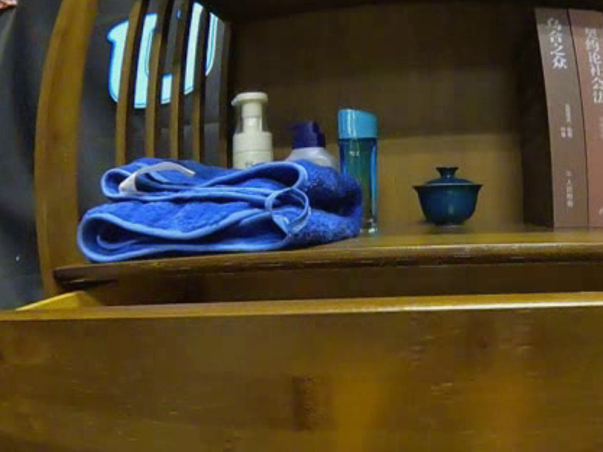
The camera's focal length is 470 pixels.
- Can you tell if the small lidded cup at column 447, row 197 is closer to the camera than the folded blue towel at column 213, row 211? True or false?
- false
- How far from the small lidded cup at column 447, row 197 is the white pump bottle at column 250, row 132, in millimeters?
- 218mm
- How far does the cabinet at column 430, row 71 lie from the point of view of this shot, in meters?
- 0.561m
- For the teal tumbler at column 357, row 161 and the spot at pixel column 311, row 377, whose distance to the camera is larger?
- the teal tumbler at column 357, row 161
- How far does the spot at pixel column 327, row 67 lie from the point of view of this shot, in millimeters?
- 598mm
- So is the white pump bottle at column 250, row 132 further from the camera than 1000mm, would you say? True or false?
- false
